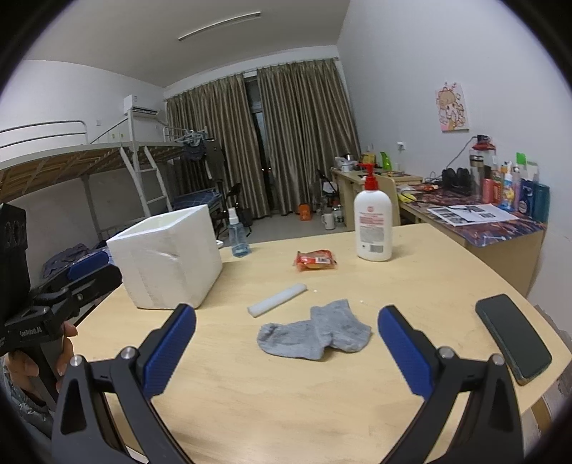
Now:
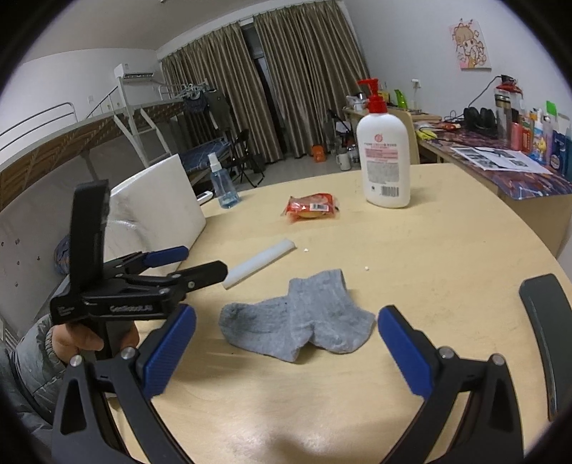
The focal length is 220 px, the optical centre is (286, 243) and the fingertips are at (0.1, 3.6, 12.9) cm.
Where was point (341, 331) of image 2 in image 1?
[350, 337]
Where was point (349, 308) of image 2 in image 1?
[354, 323]
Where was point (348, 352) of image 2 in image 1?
[356, 351]
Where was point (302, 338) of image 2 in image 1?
[326, 341]
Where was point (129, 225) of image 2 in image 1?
[171, 257]
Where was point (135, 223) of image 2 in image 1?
[177, 257]
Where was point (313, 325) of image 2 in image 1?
[332, 333]
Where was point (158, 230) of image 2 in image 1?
[191, 266]
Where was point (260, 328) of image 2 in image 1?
[290, 341]
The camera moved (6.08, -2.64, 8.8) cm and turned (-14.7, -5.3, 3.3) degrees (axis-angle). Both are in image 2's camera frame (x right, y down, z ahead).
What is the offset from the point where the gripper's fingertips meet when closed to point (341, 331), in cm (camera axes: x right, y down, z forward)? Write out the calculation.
In image 1: (350, 337)
Lens distortion: too large to triangulate
Depth ≈ 16.5 cm
Right of the camera ≈ 4.5 cm
Down from the camera ≈ 7.2 cm
From the fingertips = (right, down, depth) − fingertips = (4.5, 7.2, 16.5) − (0.1, 3.6, 12.9) = (4.4, 3.6, 3.6) cm
Between the fingers? no
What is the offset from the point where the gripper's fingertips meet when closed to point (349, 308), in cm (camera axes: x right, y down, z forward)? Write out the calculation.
In image 1: (354, 323)
Lens distortion: too large to triangulate
Depth ≈ 17.2 cm
Right of the camera ≈ 5.3 cm
Down from the camera ≈ 5.4 cm
From the fingertips = (right, down, depth) − fingertips = (5.3, 5.4, 17.2) − (0.1, 3.6, 12.9) = (5.2, 1.8, 4.3) cm
Between the fingers? no
